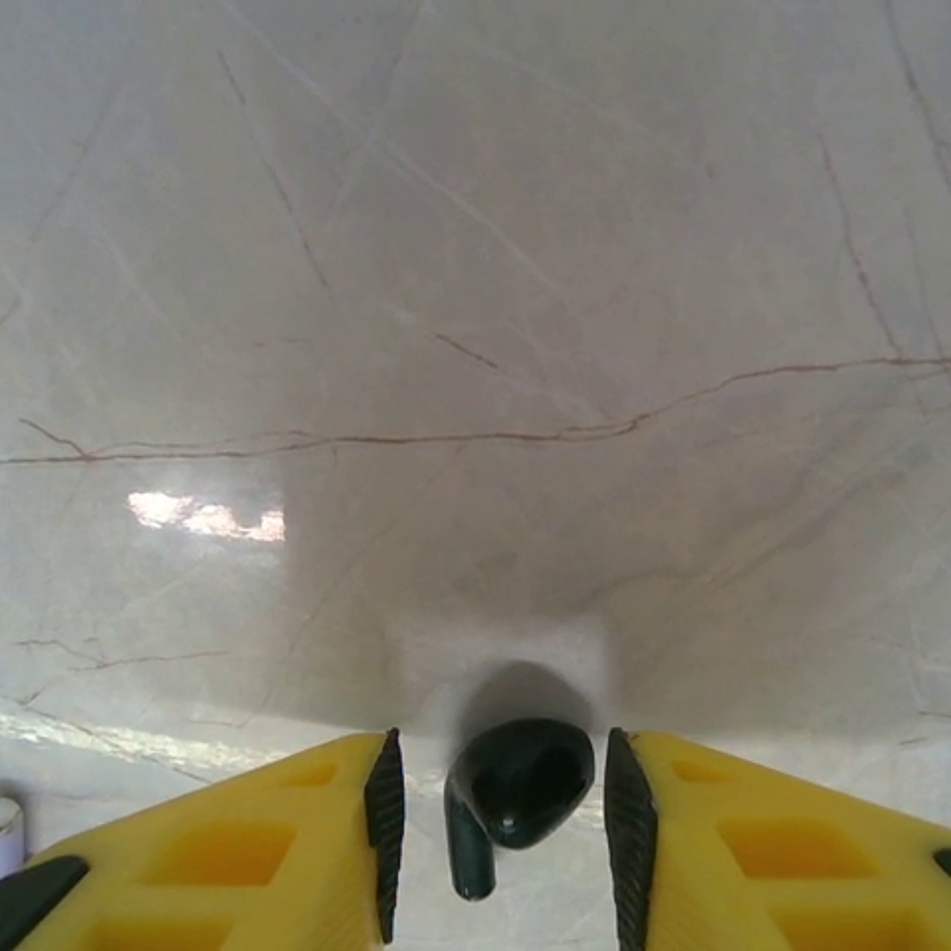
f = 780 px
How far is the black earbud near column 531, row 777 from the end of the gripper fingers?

~4 mm

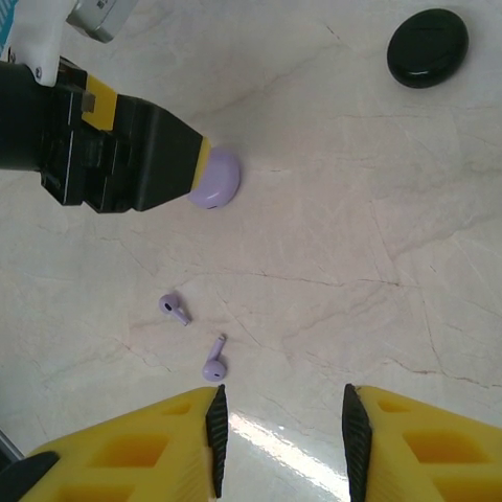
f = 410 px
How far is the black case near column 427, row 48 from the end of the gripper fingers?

~247 mm

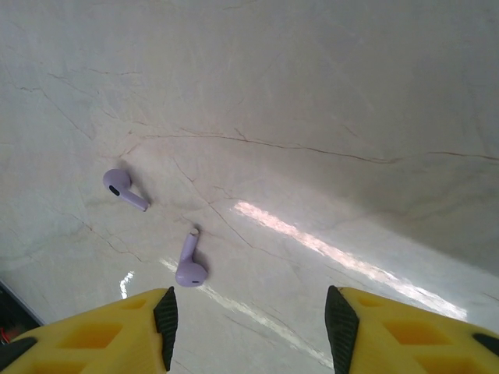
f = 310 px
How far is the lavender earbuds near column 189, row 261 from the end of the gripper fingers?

~81 mm

